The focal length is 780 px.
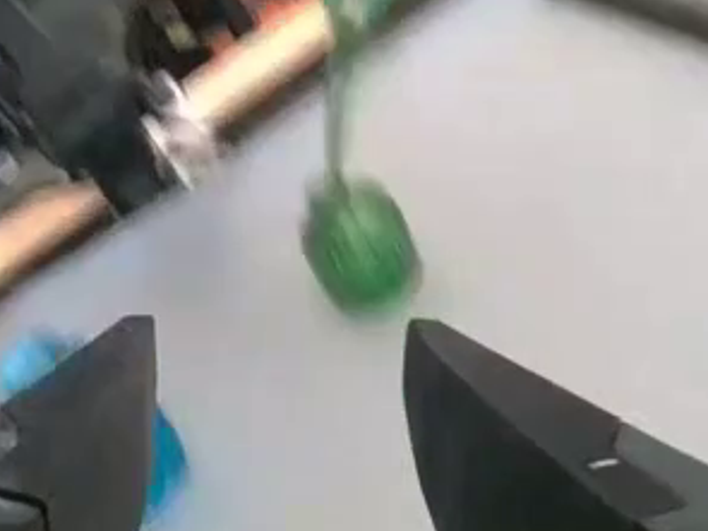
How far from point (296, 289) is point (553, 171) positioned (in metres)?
0.180

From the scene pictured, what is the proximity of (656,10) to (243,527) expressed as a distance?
435 mm

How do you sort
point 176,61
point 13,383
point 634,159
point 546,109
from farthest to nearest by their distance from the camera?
point 176,61, point 546,109, point 634,159, point 13,383

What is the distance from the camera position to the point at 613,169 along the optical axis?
1.641 feet

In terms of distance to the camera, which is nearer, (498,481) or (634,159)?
(498,481)

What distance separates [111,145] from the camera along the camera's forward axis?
0.574 m

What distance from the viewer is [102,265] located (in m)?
0.615

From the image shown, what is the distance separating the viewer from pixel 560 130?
0.537 meters

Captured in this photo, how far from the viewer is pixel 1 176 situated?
2.525m

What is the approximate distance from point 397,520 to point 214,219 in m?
0.288

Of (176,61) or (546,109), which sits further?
(176,61)

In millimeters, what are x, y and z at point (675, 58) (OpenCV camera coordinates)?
(206, -136, 542)

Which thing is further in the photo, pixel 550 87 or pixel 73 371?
pixel 550 87

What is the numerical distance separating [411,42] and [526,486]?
0.618 metres

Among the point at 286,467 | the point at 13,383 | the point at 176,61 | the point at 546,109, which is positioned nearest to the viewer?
the point at 13,383

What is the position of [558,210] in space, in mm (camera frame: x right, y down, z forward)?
(119, -34, 495)

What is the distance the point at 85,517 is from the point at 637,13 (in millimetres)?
592

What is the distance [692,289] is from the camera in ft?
1.421

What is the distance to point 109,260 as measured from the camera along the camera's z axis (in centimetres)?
61.7

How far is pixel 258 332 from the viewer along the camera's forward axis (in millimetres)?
517

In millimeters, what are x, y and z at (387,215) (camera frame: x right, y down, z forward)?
(18, -31, 485)

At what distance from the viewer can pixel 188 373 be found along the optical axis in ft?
1.687

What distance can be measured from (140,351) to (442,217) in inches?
17.53
